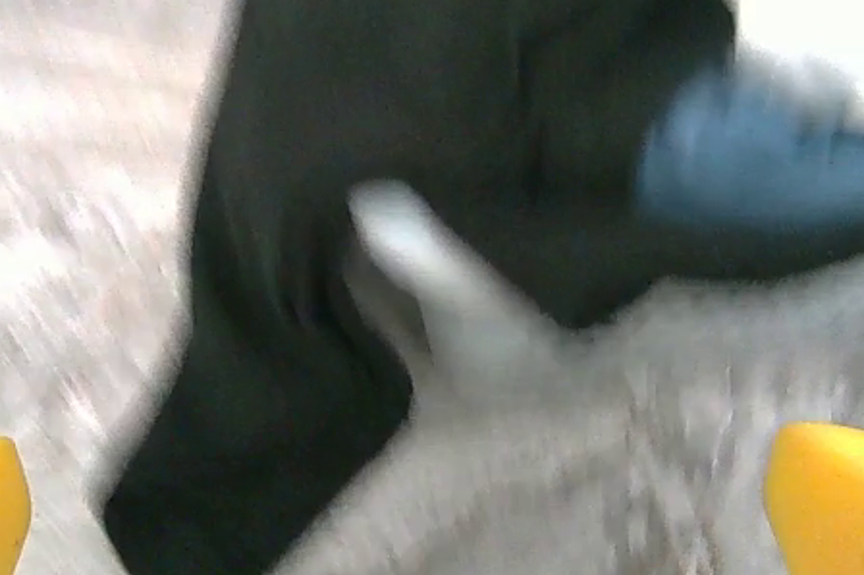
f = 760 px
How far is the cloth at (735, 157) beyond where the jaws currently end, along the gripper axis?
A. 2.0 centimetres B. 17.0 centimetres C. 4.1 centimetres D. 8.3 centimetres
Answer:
D
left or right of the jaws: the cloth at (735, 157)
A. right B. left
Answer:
A
